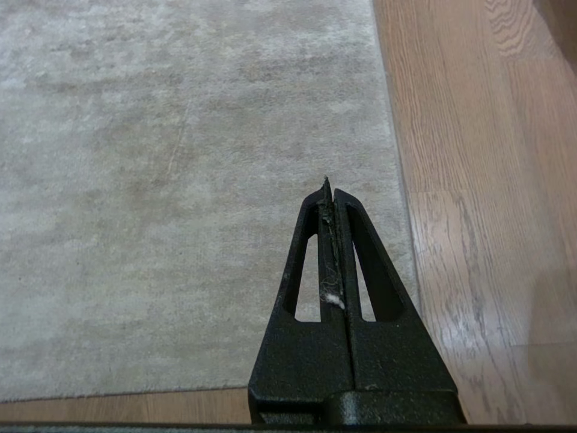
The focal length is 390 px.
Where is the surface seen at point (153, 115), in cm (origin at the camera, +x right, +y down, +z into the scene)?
(-29.7, -22.2, 86.6)

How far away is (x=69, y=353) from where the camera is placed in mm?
698

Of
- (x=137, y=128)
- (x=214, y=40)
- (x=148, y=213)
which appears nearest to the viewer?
(x=148, y=213)

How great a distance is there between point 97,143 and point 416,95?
701mm

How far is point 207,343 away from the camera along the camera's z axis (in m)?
0.686

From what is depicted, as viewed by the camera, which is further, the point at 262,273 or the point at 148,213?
the point at 148,213

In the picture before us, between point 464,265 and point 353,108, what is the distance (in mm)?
396

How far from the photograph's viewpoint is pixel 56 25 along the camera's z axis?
0.981 m

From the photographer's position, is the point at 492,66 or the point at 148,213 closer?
the point at 148,213

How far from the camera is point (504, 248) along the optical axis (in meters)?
0.719

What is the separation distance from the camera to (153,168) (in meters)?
0.818

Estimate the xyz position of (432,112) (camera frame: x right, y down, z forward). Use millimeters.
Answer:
(310, -224, 835)

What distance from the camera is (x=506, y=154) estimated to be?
78.9 centimetres

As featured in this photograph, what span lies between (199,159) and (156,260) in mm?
224

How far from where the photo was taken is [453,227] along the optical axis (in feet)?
2.426

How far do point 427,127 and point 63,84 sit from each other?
827mm

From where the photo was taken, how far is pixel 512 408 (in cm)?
62.2

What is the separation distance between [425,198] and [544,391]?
384 mm

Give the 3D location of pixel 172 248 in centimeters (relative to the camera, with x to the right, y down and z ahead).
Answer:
(-22.2, 6.3, 75.2)

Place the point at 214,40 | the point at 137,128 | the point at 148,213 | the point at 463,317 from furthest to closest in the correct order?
the point at 214,40 → the point at 137,128 → the point at 148,213 → the point at 463,317

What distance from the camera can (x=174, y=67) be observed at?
2.994 ft

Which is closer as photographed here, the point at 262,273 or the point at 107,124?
the point at 262,273

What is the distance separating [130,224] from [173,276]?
0.477 ft
